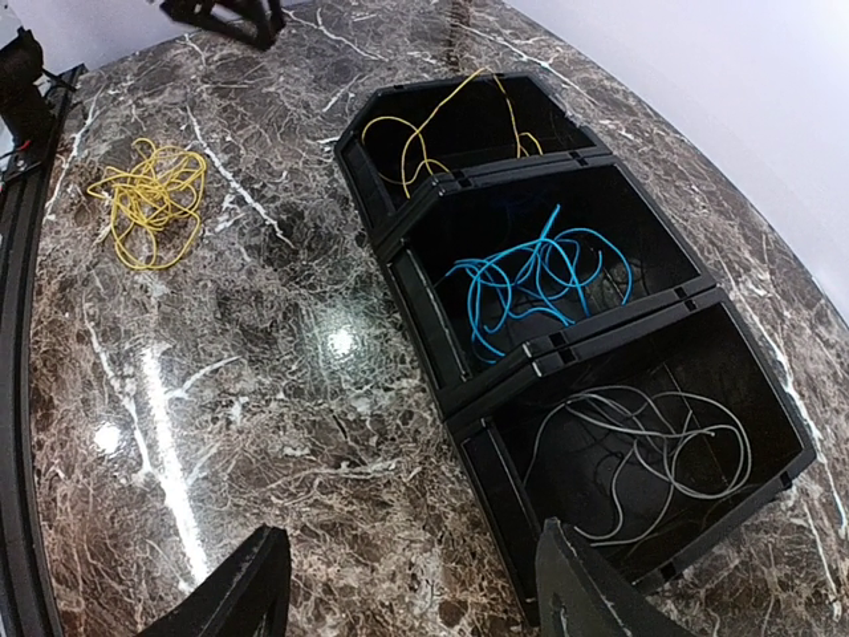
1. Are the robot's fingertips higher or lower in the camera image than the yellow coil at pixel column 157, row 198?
Lower
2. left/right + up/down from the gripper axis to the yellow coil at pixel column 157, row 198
23.6 centimetres left, 3.1 centimetres up
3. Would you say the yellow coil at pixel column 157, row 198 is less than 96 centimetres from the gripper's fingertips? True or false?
True
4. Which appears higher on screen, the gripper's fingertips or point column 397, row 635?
The gripper's fingertips
